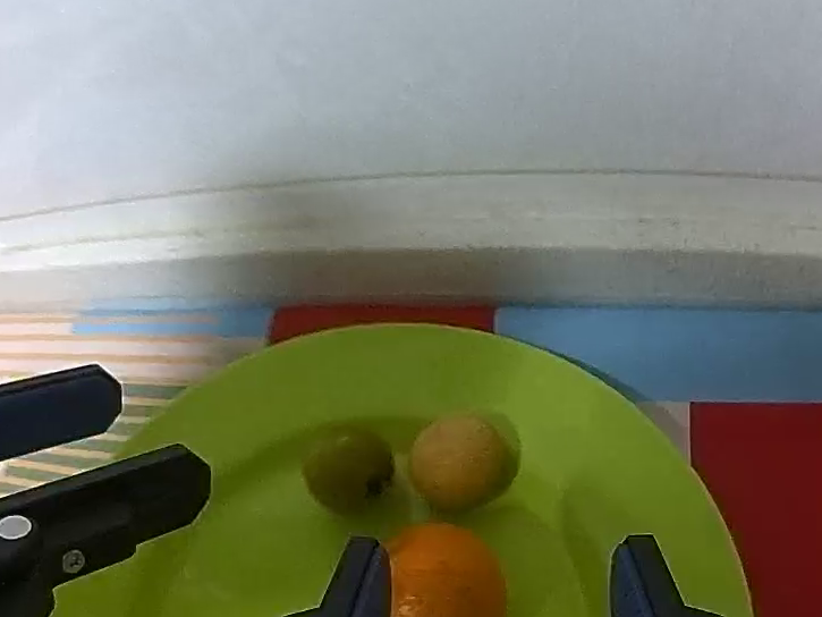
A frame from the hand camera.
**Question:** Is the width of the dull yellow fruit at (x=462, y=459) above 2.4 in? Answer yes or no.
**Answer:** No

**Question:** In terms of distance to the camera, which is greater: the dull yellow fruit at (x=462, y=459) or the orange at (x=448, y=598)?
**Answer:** My answer is the dull yellow fruit.

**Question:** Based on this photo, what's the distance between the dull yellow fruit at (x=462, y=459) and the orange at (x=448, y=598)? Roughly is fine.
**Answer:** Somewhere around 2 in.

